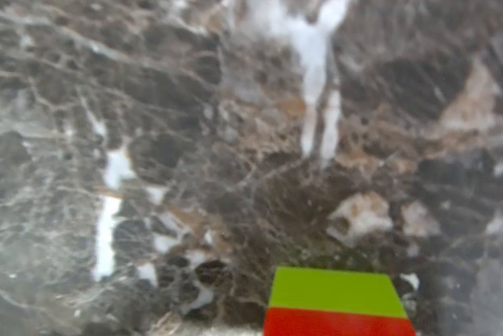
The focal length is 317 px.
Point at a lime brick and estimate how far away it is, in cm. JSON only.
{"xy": [333, 292], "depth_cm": 7.8}
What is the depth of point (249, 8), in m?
0.074
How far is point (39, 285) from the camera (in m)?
0.098
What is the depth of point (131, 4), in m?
0.075
